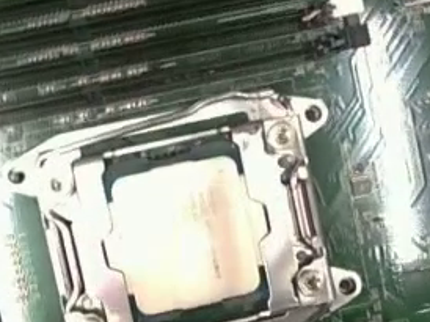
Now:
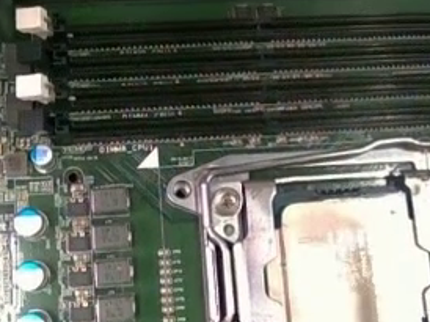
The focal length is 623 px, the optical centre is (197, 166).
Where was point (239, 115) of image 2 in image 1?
[63, 92]
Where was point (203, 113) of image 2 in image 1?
[27, 96]
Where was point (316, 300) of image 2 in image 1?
[155, 265]
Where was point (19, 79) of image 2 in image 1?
out of view
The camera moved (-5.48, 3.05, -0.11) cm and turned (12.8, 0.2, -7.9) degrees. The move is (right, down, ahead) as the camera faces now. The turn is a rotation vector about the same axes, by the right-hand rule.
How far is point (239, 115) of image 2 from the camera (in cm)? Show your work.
In image 1: (63, 92)
Lens distortion: small
With the camera's turn undone = (63, 92) rotated by (-12.8, -0.2, 7.9) degrees = (63, 213)
Disparity in x = 63 - 239 = -176 px
Pixels from centre = 63 - 197 = -134 px
Depth = (focal length × move right - pixels from centre × move ahead) / disparity = (623 × (-5.48) - (-134) × (-0.11)) / (-176) = (-3414.04 - 14.74) / (-176) = -3428.78 / (-176) = 19.5 cm
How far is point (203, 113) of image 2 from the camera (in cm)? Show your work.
In image 1: (27, 96)
Lens distortion: small
With the camera's turn undone = (27, 96) rotated by (-12.8, -0.2, 7.9) degrees = (27, 212)
Disparity in x = 27 - 203 = -176 px
Pixels from centre = 27 - 197 = -170 px
Depth = (focal length × move right - pixels from centre × move ahead) / disparity = (623 × (-5.48) - (-170) × (-0.11)) / (-176) = (-3414.04 - 18.7) / (-176) = -3432.74 / (-176) = 19.5 cm
